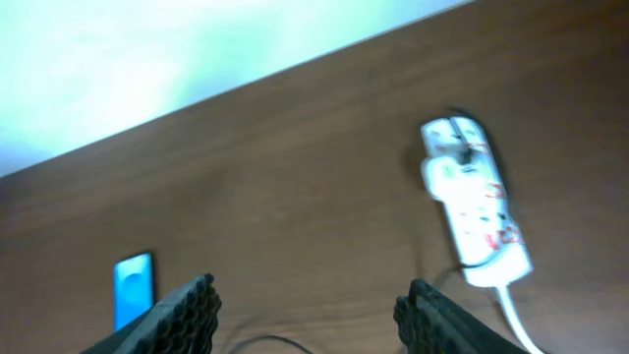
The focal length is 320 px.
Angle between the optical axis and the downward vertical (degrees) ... 26
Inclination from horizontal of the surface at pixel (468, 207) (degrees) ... 7
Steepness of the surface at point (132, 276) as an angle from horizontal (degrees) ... 2
